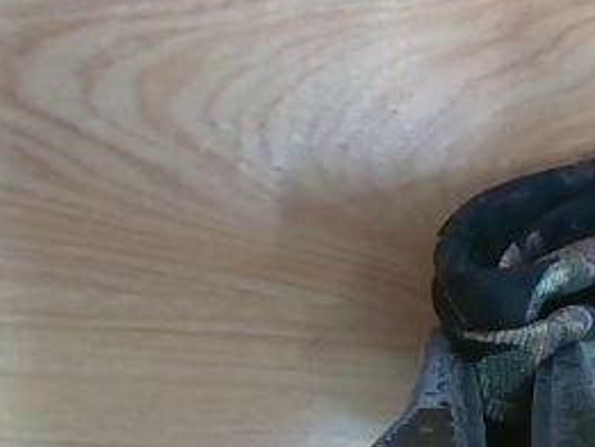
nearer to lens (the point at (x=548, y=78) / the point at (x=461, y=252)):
the point at (x=461, y=252)
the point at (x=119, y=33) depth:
144 mm
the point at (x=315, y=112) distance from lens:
154 mm
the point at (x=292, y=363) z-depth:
160 mm
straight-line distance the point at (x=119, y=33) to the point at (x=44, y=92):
13 mm
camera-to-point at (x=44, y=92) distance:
143 mm
